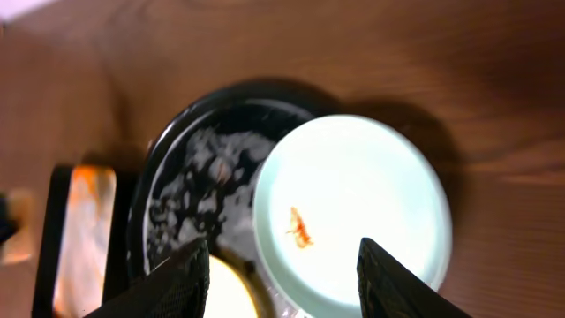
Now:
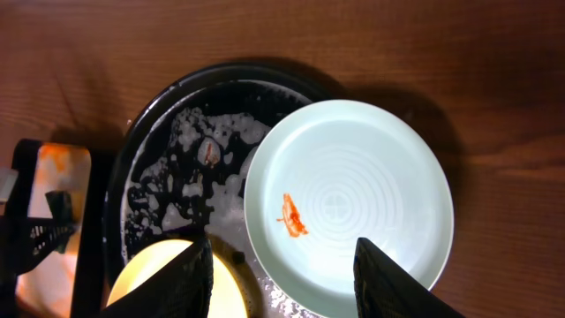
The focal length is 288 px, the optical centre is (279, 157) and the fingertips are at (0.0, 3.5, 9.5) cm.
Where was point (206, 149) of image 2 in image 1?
[218, 166]
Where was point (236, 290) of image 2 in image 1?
[247, 299]
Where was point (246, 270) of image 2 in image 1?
[258, 281]
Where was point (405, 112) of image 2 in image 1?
[403, 124]
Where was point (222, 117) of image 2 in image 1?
[232, 136]
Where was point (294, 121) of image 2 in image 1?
[297, 137]
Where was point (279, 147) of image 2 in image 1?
[284, 162]
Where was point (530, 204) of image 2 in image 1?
[532, 210]
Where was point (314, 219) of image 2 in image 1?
[320, 231]
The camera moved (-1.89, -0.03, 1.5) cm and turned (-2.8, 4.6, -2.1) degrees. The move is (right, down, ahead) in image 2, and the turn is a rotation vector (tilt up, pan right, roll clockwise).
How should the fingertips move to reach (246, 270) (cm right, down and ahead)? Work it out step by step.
Same point in image 1: (258, 281)
Lens distortion: small
Without the rotation = (258, 281) rotated by (2.8, -4.6, 2.1) degrees = (231, 264)
Shift in x = 231 - 246 = -15 px
Pixels from centre = 231 - 279 = -48 px
Depth = (focal length * move right - pixels from centre * move ahead) / shift = (288 * (-1.89) - (-48) * 1.5) / (-15) = (-544.32 - (-72)) / (-15) = -472.32 / (-15) = 31.5 cm
Right of the camera ~ -3.7 cm
Down from the camera ~ 12.5 cm
From the fingertips = (right, down, depth) - fingertips = (-3.7, 12.5, 31.5) - (0.0, 3.5, 9.5) = (-3.7, 9.0, 22.0) cm
Would the fingertips close on that exact spot? no
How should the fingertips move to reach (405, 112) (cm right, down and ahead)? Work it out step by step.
Same point in image 1: (403, 124)
Lens distortion: small
Without the rotation = (403, 124) rotated by (2.8, -4.6, 2.1) degrees = (378, 115)
Shift in x = 378 - 405 = -27 px
Pixels from centre = 378 - 279 = 99 px
Depth = (focal length * move right - pixels from centre * move ahead) / shift = (288 * (-1.89) - 99 * 1.5) / (-27) = (-544.32 - 148.5) / (-27) = -692.82 / (-27) = 25.7 cm
Right of the camera = (x - centre x) * depth / focal length = (405 - 279) * 25.7 / 288 = 11.2 cm
Down from the camera = (y - centre y) * depth / focal length = (112 - 157) * 25.7 / 288 = -4.0 cm
From the fingertips = (right, down, depth) - fingertips = (11.2, -4.0, 25.7) - (0.0, 3.5, 9.5) = (11.2, -7.5, 16.2) cm
Would the fingertips close on that exact spot? no
